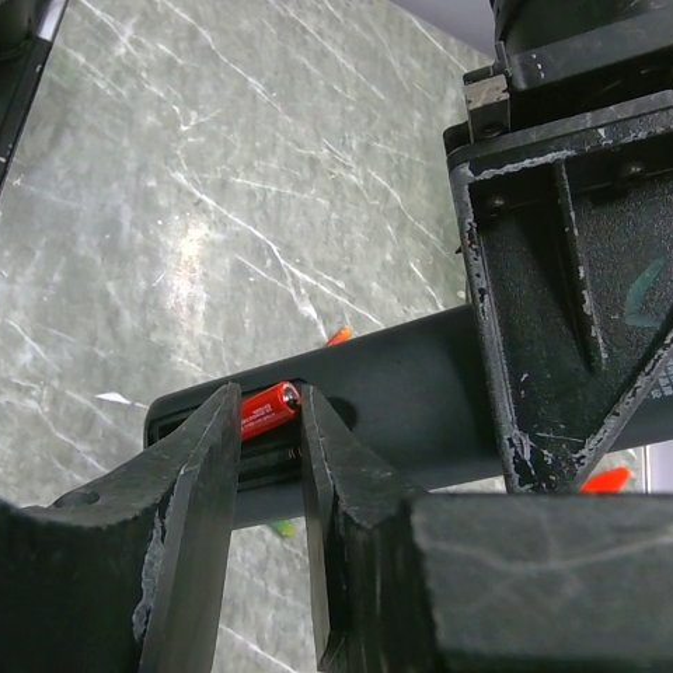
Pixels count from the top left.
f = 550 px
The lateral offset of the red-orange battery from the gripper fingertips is 0.001 meters right.
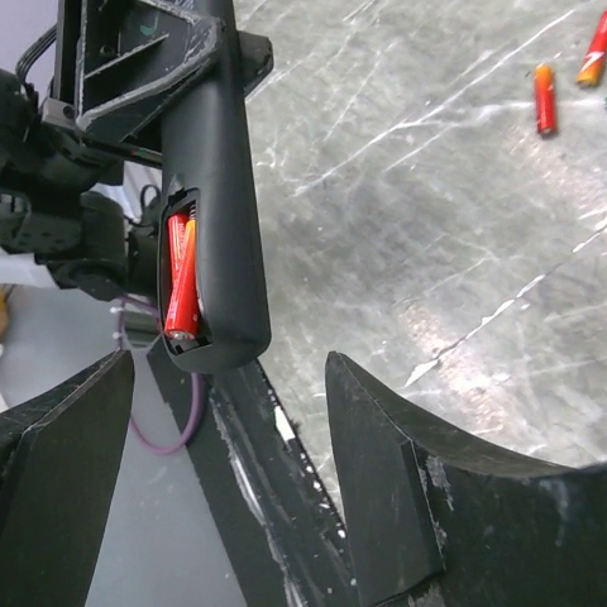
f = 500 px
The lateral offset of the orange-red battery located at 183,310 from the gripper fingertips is 0.015 meters left.
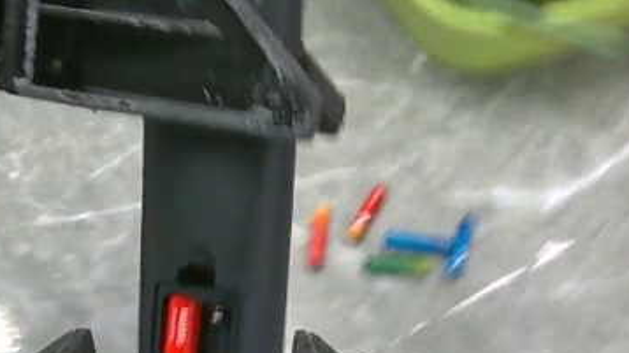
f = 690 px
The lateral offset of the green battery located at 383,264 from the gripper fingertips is 0.114 meters right.
